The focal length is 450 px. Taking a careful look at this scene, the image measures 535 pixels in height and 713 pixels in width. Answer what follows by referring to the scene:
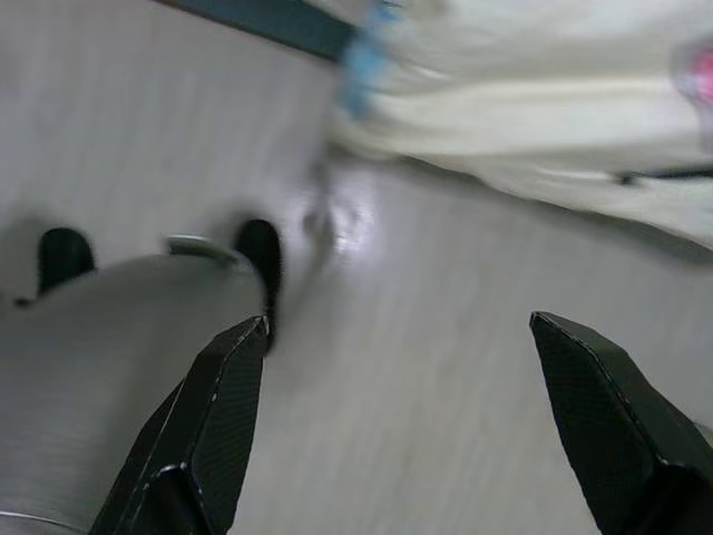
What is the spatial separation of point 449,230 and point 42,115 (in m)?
0.541

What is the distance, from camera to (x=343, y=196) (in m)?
0.592

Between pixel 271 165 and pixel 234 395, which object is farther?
pixel 271 165

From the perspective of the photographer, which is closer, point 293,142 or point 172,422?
point 172,422

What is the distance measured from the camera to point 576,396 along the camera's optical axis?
9.1cm

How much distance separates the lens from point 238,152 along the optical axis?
22.58 inches

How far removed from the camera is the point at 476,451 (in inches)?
25.88

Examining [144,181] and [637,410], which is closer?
[637,410]

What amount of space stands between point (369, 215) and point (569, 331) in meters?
0.511

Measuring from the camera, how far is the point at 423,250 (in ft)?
2.004

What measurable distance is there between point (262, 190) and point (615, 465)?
21.55 inches

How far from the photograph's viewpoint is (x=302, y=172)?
1.914ft

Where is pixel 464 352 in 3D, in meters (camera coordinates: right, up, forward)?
(0.150, -0.128, 0.636)

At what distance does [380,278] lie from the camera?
613mm

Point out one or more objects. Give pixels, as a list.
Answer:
- hanging blanket (535, 90)

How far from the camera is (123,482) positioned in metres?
0.066

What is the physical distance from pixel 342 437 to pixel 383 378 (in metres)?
0.106

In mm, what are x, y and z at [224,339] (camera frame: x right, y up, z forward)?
(-29, -17, 97)
